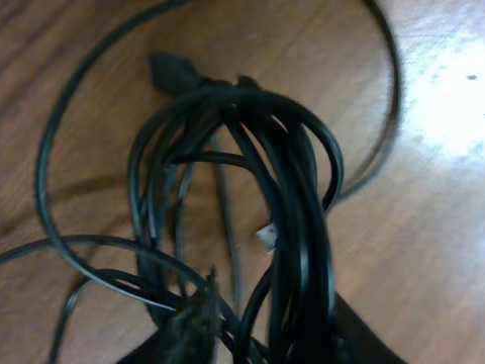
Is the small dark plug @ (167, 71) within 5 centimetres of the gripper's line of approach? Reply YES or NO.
NO
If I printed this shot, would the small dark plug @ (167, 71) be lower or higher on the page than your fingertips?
higher
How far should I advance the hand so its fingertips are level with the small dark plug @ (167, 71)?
8.0 centimetres
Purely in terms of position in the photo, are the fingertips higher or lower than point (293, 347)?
higher
